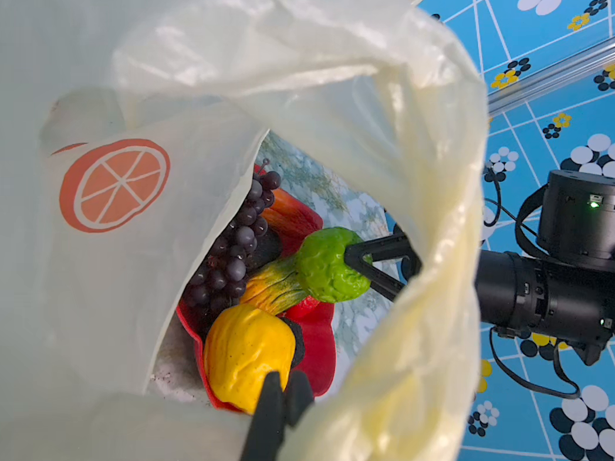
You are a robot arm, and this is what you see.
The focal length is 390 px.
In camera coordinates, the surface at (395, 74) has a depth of 5.9 cm.
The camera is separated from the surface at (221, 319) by 33.0 cm.
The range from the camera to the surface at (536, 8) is 67.6 cm.
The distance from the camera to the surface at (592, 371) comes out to 73.3 cm.
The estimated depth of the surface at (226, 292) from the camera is 36.2 cm.
